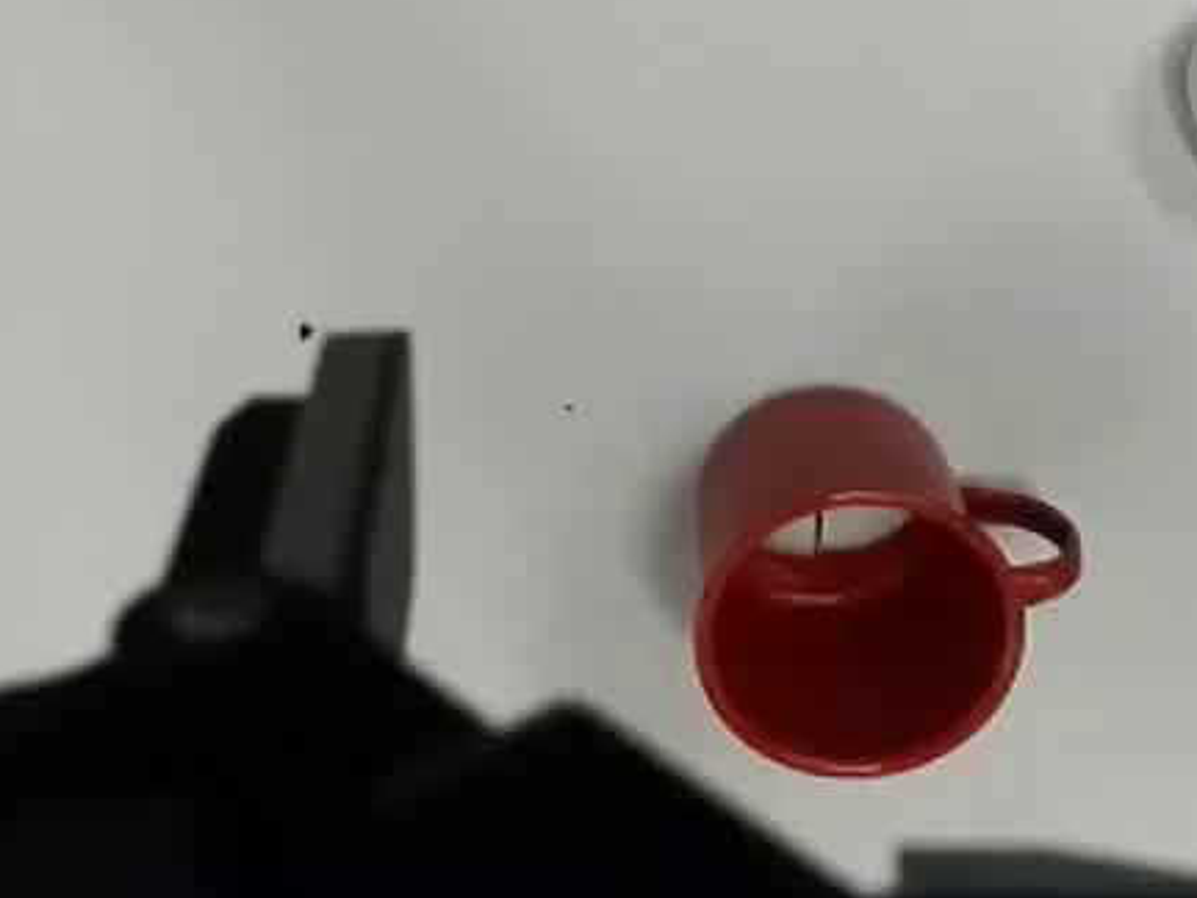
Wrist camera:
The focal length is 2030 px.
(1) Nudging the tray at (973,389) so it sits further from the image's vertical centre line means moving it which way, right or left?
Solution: right
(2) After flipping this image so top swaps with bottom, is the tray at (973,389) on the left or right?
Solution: right
